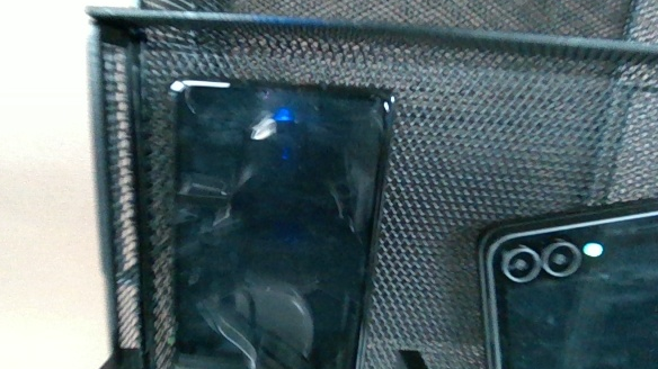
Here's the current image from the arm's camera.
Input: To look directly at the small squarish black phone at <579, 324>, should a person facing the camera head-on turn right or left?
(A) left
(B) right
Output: A
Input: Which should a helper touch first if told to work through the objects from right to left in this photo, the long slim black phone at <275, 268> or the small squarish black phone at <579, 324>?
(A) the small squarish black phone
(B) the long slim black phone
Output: A
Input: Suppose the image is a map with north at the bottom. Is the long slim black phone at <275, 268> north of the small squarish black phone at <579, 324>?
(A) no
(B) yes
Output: A
